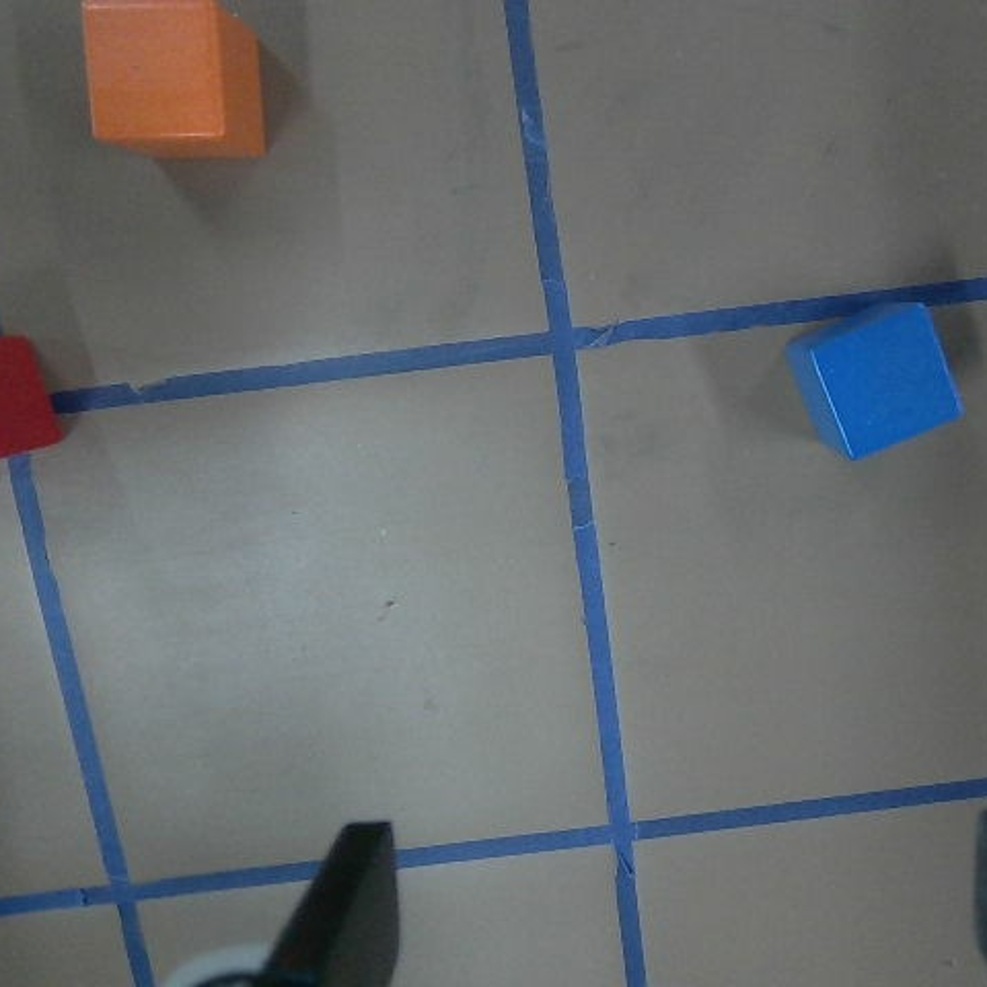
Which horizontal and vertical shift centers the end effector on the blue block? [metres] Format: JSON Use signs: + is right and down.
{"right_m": 0.093, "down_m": -0.077}
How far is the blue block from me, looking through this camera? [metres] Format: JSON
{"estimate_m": 0.378}
